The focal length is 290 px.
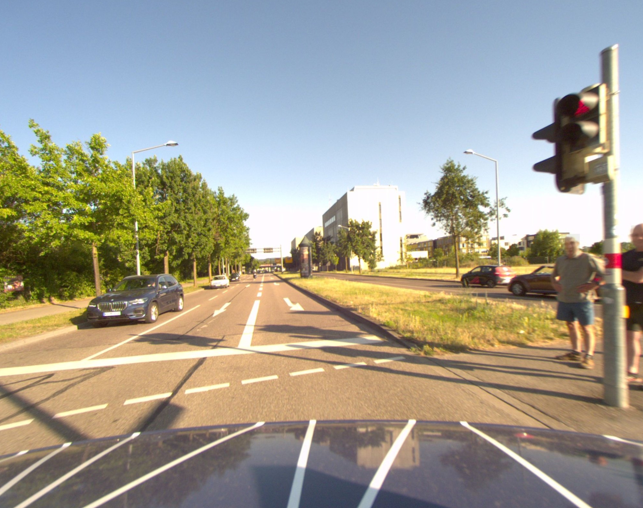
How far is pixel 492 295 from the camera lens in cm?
1290

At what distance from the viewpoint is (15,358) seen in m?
6.68

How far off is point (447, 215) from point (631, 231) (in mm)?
30423

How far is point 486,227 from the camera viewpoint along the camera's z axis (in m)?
26.4

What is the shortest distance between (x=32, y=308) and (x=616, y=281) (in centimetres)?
2252

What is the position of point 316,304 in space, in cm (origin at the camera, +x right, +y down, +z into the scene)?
(-25, 219, 1238)

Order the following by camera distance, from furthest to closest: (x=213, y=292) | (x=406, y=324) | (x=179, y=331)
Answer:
(x=213, y=292)
(x=179, y=331)
(x=406, y=324)

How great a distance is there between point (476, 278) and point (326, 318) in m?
15.2

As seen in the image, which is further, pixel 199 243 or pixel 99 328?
pixel 199 243

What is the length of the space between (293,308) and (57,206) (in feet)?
39.8

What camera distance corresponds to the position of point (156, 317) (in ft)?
33.6

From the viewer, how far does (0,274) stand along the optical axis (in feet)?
45.4

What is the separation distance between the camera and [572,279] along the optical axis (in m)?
4.07

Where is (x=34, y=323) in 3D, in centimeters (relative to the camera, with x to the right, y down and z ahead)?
(-1091, 265, 1064)

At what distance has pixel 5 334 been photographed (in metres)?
9.26

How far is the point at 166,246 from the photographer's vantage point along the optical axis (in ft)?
72.7

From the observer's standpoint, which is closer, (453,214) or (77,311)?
(77,311)

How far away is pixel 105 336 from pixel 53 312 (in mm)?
8957

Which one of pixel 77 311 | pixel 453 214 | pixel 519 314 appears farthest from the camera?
pixel 453 214

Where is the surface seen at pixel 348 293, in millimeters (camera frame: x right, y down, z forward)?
(1298, 1916, 14189)

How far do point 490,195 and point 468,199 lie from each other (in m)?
1.68

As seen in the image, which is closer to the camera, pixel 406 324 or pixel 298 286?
pixel 406 324

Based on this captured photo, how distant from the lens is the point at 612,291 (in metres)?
2.98
